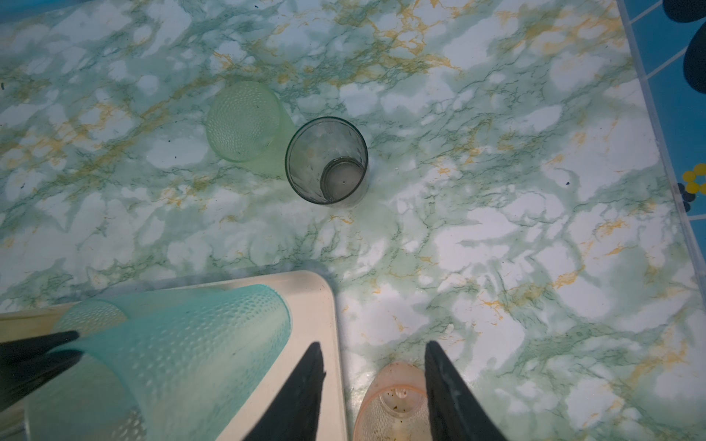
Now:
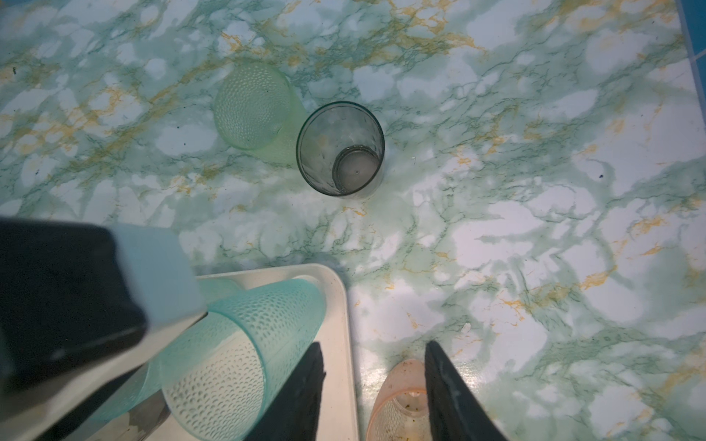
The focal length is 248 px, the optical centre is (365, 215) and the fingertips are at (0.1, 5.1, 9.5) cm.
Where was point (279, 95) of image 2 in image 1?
[269, 110]
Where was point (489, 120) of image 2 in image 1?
[466, 133]
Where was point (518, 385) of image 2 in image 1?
[499, 382]
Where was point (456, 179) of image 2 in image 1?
[437, 187]
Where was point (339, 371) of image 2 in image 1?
[330, 375]
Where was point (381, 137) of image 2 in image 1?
[365, 149]
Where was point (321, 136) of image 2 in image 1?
[309, 149]
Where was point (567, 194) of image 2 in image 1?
[538, 200]
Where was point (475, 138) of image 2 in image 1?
[453, 150]
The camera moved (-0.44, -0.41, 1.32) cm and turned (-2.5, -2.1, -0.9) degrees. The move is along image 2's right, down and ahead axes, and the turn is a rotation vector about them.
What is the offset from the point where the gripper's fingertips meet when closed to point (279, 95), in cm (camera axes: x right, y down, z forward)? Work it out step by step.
Same point in image 1: (269, 110)
Lens distortion: small
With the camera's turn undone = (269, 110) rotated by (2.5, 2.1, 0.9) degrees = (279, 97)
Parallax in y = 97 - 95 = 2 px, too small to triangulate
Depth ~ 21.3 cm
Right of the camera ~ -7.5 cm
Down from the camera ~ -9.7 cm
From the fingertips = (right, down, depth) - fingertips = (-7.5, -9.7, 21.3) - (0.1, 5.1, 9.5) = (-7.6, -14.8, 11.8) cm
Between the fingers? no
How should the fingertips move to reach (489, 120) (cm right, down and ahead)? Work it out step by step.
Same point in image 1: (466, 133)
Lens distortion: small
With the camera's turn undone = (466, 133) rotated by (2.5, 2.1, 0.9) degrees = (480, 121)
Parallax in x = 480 - 489 = -9 px, too small to triangulate
Depth ~ 26.3 cm
Right of the camera ~ 13.1 cm
Down from the camera ~ -9.4 cm
From the fingertips = (right, down, depth) - fingertips = (13.1, -9.4, 26.3) - (0.1, 5.1, 9.5) = (13.0, -14.5, 16.8) cm
Between the fingers? no
